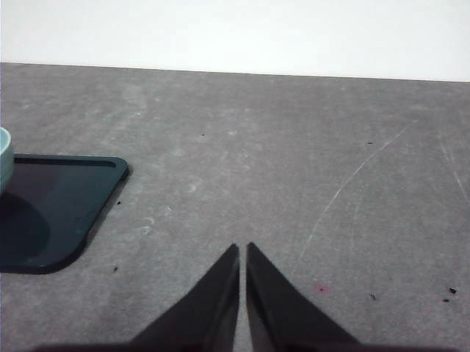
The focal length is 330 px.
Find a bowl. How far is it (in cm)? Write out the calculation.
Location: (5, 138)
Edge pixels: (6, 130), (6, 185)
Span in pixels = 185 - 130 = 55 px
Physical span ≈ 5.2 cm
Depth = focal length · physical span / span in pixels = 330 · 5.2 / 55 = 31.2 cm
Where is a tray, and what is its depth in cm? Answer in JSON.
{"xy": [54, 198], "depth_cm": 32.5}
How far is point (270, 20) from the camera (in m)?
0.63
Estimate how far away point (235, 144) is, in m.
0.43
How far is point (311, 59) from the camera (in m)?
0.67
